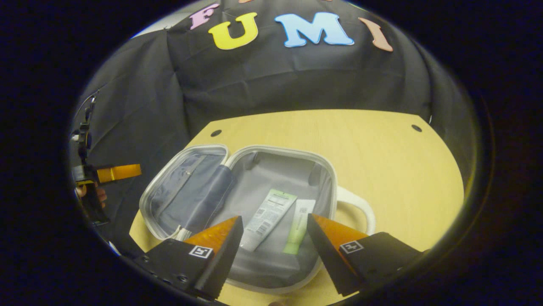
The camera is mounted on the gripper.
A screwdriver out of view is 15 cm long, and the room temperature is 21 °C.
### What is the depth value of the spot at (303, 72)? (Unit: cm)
53.8 centimeters.

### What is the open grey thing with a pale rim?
A small travel case

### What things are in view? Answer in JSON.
["open case", "two tubes", "table", "black cloth", "colourful letters", "gripper fingers"]

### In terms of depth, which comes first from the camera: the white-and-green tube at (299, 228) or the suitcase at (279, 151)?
The white-and-green tube.

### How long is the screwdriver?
The screwdriver is 15 cm long.

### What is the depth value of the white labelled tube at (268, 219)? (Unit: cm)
22.2 centimeters.

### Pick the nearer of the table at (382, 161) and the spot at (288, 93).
The table at (382, 161).

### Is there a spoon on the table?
No, there is no spoon on the table.

